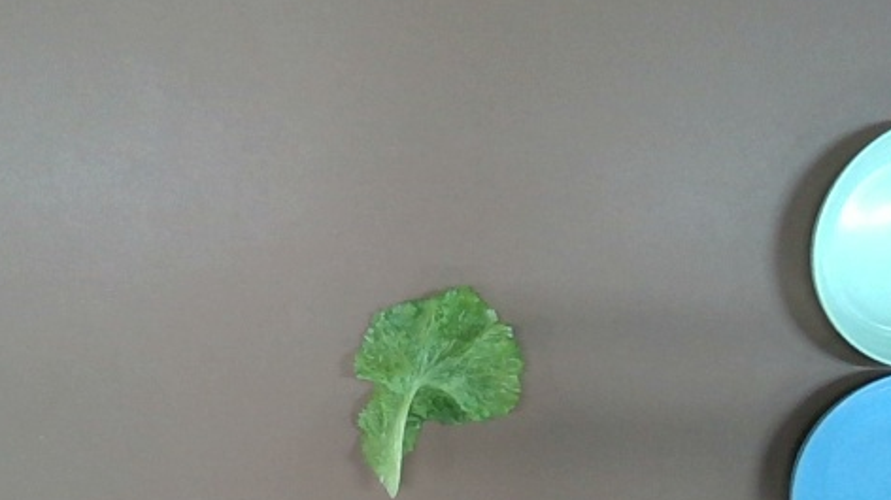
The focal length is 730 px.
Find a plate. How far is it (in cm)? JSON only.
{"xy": [882, 221], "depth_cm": 57.2}
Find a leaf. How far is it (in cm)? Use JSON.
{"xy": [438, 355], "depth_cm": 57.6}
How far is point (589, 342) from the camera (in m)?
0.597
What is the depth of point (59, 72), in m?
0.556
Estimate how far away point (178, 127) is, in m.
0.564
